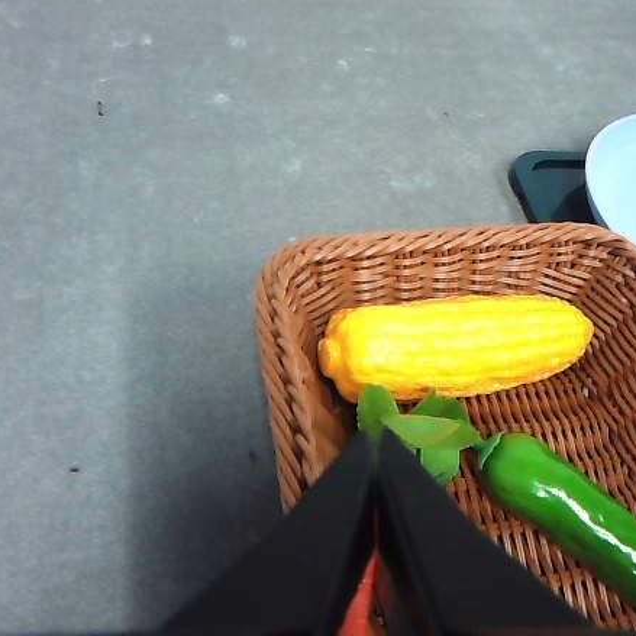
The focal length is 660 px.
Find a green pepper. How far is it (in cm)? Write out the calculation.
Position in the image: (533, 483)
Endpoints: (584, 563), (627, 510)
Size in the image = √((627 - 584)² + (563 - 510)²) = 68 px
Physical size ≈ 2.7 cm
Distance from the camera = focal length · physical size / size in the image = 660 · 2.7 / 68 = 26.2 cm
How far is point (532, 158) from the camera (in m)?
0.46
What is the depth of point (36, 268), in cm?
34.7
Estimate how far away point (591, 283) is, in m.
0.34
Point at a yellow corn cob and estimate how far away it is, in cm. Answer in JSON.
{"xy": [462, 345], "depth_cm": 28.6}
